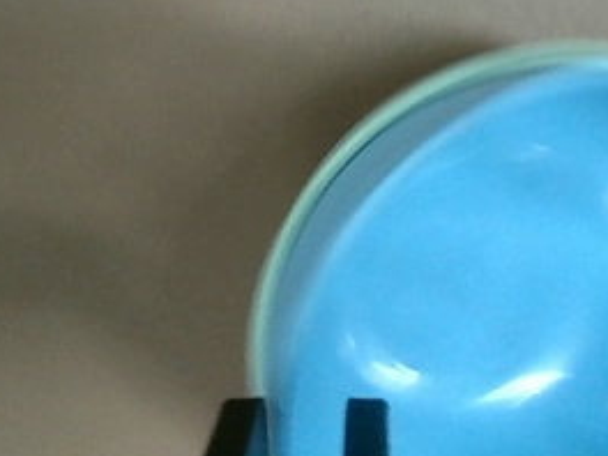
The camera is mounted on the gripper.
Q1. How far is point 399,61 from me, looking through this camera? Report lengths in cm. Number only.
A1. 23.4

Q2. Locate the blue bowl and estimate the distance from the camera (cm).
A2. 586,312, 23.9 centimeters

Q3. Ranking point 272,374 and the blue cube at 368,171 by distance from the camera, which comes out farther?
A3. Not in frame.

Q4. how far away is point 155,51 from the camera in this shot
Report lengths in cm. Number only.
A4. 22.9

